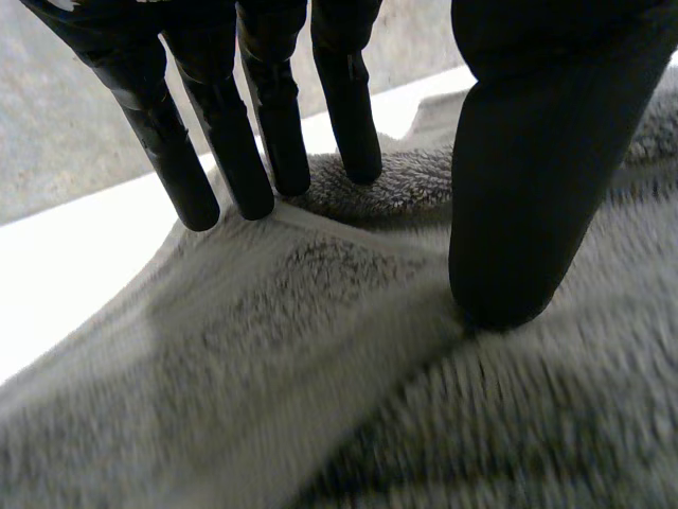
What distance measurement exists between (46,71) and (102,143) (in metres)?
0.096

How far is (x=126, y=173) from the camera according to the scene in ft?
1.854

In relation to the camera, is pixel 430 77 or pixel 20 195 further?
pixel 430 77

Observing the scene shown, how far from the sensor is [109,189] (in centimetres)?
53.4

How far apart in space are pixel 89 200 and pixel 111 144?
0.297 ft

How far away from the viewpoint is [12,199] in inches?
20.26

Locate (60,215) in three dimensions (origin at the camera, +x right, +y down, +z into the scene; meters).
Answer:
(-0.318, -0.048, 0.470)

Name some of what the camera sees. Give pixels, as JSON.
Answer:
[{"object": "towel", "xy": [319, 362]}]

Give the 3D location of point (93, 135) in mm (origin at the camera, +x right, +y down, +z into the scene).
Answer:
(-319, -159, 534)

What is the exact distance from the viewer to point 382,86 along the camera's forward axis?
27.74 inches

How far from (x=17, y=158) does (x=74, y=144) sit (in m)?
0.064

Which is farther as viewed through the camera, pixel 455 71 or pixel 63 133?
pixel 455 71

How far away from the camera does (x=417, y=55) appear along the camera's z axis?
719mm

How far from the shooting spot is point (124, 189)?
1.690ft

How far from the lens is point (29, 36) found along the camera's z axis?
0.477 meters

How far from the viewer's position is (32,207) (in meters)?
0.527

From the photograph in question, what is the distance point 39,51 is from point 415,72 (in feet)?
1.801
